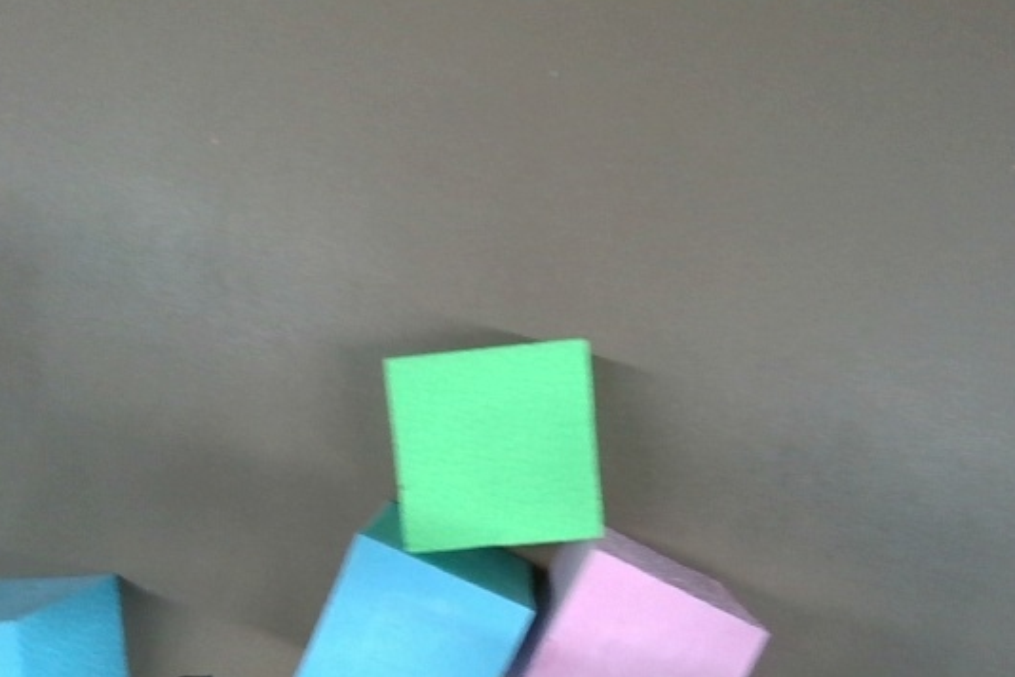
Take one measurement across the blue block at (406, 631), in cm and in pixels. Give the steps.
Physical size: about 6.0 cm
Endpoints: (330, 597), (503, 674)
Size in the image = sqrt((503 - 330)^2 + (674 - 597)^2) = 189 px
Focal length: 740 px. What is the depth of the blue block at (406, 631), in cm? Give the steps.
Distance = focal length * physical size / size in the image = 740 * 6.0 / 189 = 23.5 cm
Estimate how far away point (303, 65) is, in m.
0.272
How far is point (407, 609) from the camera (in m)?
0.231
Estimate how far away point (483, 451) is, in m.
0.221
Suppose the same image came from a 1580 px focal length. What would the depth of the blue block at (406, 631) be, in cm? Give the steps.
Distance = focal length * physical size / size in the image = 1580 * 6.0 / 189 = 50.2 cm
